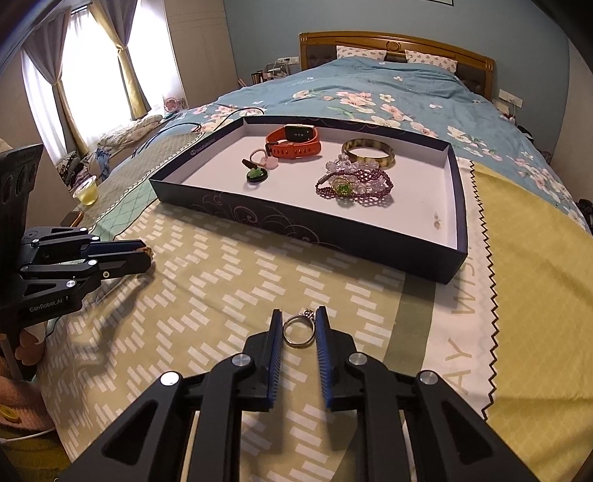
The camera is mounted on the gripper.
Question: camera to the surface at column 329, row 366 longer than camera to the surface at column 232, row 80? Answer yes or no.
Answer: No

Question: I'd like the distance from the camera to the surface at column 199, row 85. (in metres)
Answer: About 1.949 m from the camera.

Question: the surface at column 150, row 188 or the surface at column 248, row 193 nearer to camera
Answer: It looks like the surface at column 248, row 193 is nearer.

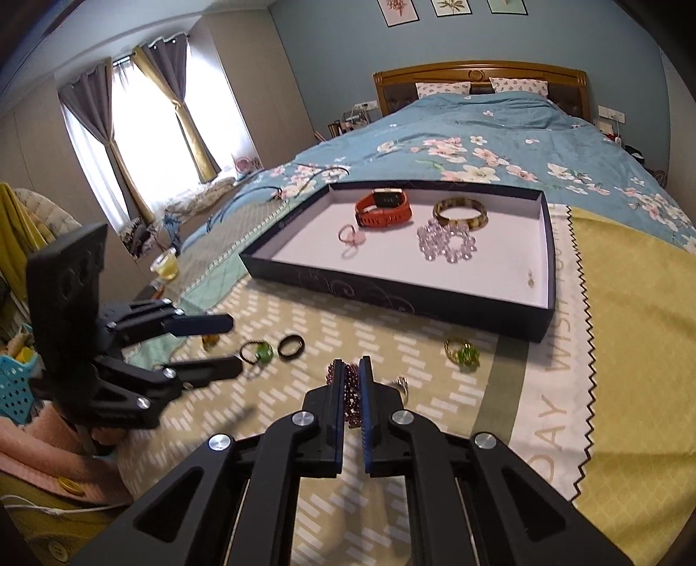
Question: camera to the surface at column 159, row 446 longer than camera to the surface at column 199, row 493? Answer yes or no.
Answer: Yes

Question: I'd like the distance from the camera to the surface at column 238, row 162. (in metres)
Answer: About 2.252 m from the camera.

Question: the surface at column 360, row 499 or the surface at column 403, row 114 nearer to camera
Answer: It looks like the surface at column 360, row 499 is nearer.

